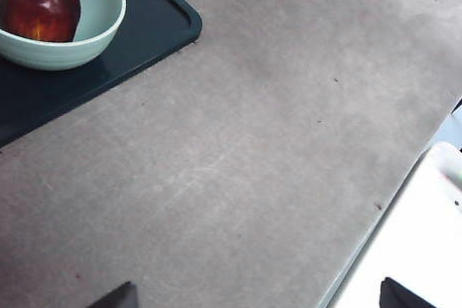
Ignoring left-right and up-down, how far ahead of the fingers along the tool axis is the plum at (x=39, y=4)? Answer in a sentence. Answer: That'd be 261mm.
To get the tool pointing straight at the plum at (x=39, y=4), which way do I go and by how much? Tell me briefly. Answer: Approximately 165mm to the left and 76mm up.
